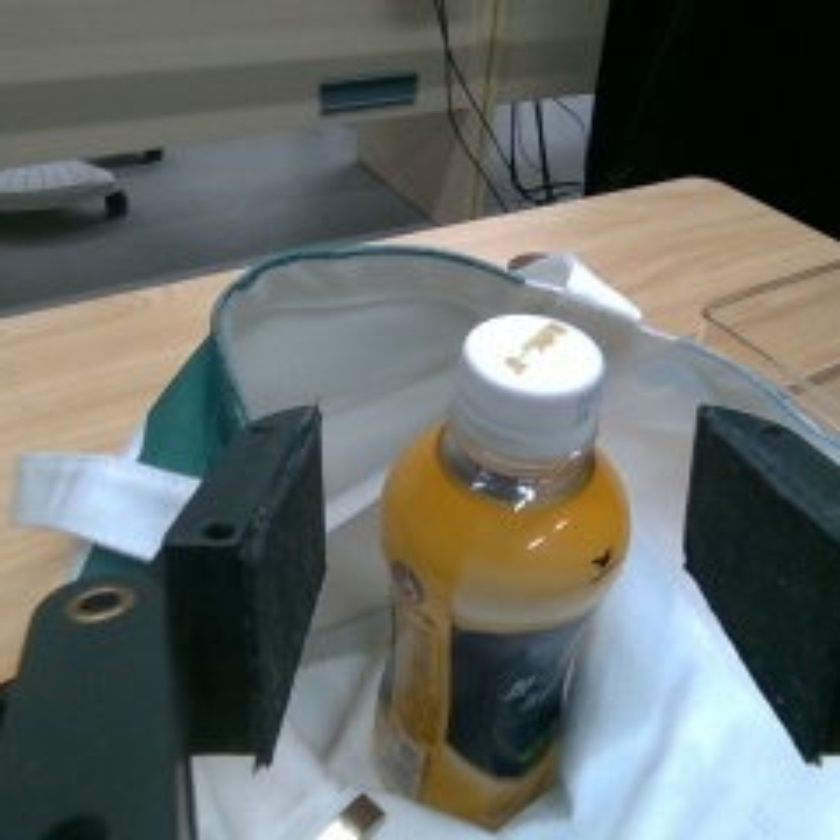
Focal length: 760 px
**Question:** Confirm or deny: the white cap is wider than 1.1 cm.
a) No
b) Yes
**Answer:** b

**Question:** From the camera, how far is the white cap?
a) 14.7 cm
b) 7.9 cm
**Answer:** a

